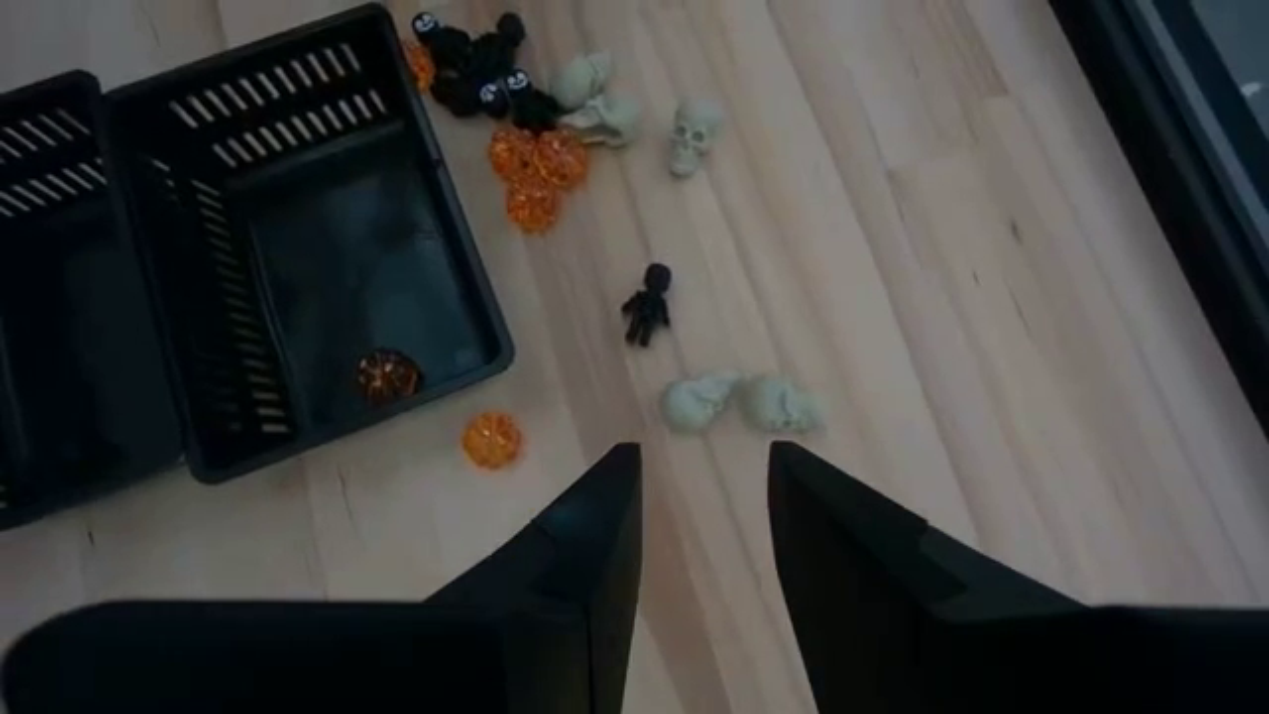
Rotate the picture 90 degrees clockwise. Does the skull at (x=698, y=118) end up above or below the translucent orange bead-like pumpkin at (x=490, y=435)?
Below.

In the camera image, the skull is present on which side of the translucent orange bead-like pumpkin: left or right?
Right.

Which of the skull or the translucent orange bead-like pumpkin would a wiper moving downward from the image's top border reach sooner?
The skull.

